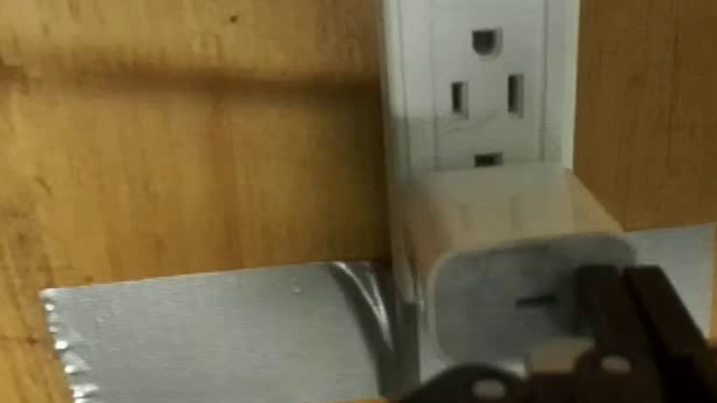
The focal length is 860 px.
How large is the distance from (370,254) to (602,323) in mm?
115

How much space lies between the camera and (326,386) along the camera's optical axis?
0.26 meters

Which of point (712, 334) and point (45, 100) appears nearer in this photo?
point (45, 100)

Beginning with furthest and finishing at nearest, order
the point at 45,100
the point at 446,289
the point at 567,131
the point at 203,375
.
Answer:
the point at 203,375
the point at 45,100
the point at 567,131
the point at 446,289

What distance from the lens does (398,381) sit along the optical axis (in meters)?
0.26

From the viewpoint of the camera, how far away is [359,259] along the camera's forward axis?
0.25 meters

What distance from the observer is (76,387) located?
0.26 metres

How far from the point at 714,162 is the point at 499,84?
0.271 feet

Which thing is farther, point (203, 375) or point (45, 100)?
point (203, 375)

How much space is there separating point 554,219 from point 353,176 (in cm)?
8.0

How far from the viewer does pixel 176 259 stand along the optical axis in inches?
9.64

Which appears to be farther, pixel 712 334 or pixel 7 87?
pixel 712 334

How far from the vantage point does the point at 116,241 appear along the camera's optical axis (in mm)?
242

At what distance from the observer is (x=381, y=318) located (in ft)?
0.84

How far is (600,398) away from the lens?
0.11 m

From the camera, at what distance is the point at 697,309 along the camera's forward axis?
260 mm

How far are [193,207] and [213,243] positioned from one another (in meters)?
0.01

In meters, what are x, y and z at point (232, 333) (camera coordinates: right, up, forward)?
(-0.036, -0.039, 0.255)

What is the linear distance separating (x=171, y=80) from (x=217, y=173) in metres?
0.03

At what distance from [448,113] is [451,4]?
2.5 cm

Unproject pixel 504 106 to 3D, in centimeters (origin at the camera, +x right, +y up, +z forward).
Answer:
(3.4, 2.2, 20.2)

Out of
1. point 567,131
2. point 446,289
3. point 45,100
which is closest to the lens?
point 446,289

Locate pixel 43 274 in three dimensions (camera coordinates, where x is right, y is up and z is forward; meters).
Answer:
(-0.083, -0.020, 0.245)
